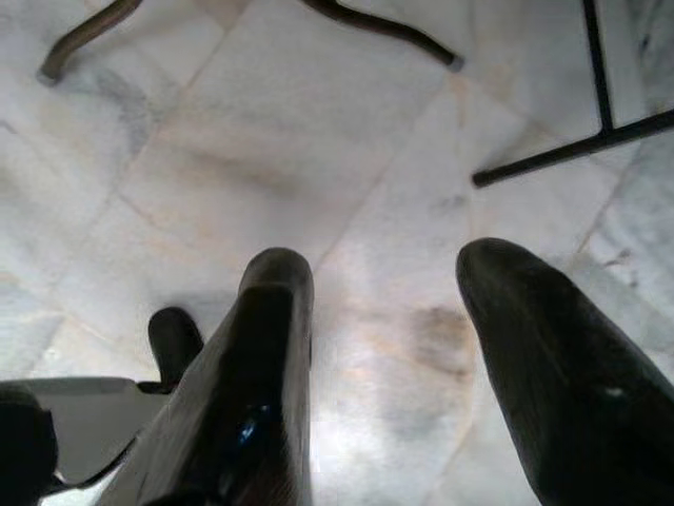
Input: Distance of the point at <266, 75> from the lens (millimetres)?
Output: 653 millimetres
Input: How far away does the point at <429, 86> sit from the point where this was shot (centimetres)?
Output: 65.7 centimetres
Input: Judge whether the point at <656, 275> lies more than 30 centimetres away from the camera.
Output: yes
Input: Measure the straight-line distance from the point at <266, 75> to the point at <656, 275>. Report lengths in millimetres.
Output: 679 millimetres
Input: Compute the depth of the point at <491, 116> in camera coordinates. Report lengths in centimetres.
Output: 65.7 centimetres
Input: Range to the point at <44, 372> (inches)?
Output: 24.3 inches
